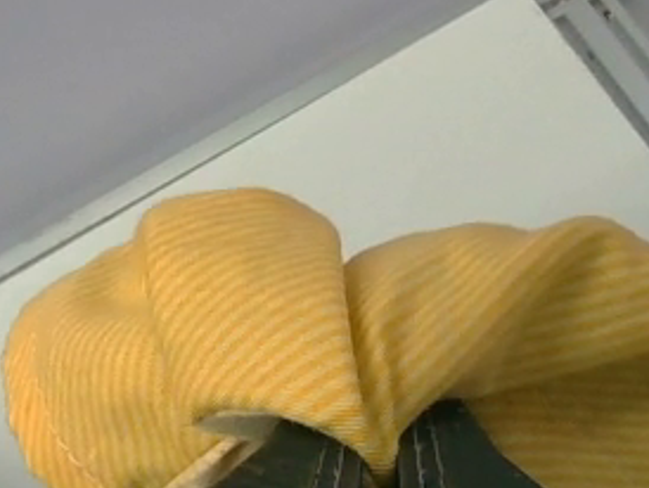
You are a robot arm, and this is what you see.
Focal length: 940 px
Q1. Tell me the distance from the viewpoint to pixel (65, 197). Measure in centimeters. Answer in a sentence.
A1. The depth of pixel (65, 197) is 77.7 centimeters.

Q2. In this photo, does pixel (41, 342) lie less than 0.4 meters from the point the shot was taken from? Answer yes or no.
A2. yes

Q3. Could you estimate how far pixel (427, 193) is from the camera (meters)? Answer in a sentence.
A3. The camera is separated from pixel (427, 193) by 0.682 meters.

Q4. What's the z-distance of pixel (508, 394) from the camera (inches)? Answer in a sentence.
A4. Seen from the camera, pixel (508, 394) lies at a depth of 5.3 inches.

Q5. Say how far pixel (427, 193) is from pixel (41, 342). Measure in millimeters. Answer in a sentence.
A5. The estimated distance from pixel (41, 342) to pixel (427, 193) is 545 millimeters.

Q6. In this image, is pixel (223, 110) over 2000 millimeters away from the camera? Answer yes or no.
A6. no

